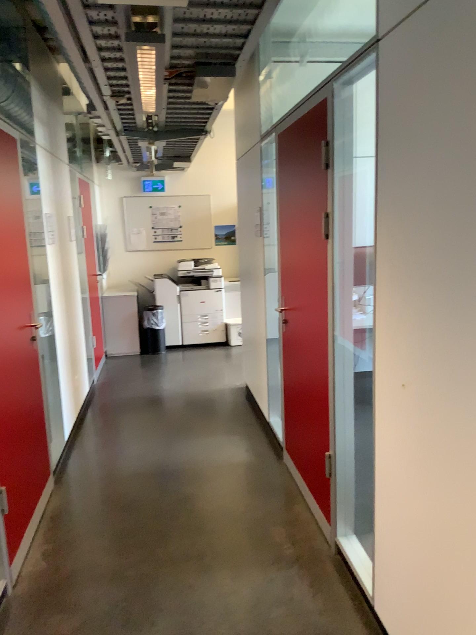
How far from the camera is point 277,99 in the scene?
3.64 m

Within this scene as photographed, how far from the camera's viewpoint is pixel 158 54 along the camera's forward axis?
2197 millimetres

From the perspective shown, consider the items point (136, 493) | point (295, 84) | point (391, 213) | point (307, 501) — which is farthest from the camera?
point (295, 84)

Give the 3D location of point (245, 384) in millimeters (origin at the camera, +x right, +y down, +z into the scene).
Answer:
(80, 696, 4949)

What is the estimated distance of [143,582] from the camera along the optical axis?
7.77ft

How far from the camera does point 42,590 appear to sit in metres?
2.34

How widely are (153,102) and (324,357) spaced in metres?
1.49

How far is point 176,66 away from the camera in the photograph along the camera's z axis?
2354 mm

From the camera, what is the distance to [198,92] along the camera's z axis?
274cm

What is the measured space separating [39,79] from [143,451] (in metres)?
2.68

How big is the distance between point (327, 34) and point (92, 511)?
3.87m

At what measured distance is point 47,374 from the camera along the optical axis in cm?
334

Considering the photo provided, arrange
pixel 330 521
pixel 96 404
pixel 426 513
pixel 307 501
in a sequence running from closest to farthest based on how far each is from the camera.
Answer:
pixel 426 513 < pixel 330 521 < pixel 307 501 < pixel 96 404

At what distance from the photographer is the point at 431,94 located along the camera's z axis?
1.39 meters

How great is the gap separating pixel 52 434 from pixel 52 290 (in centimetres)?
96

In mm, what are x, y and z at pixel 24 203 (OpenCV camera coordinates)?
(-1196, -603, 2963)

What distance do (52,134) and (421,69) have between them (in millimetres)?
3180

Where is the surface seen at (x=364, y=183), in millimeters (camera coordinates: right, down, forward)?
(551, -548, 2270)

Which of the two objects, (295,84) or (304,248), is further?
(295,84)

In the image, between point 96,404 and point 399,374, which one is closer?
point 399,374

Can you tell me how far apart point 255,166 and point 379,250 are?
247 cm

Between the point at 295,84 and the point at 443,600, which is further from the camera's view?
the point at 295,84

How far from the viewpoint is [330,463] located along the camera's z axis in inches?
102
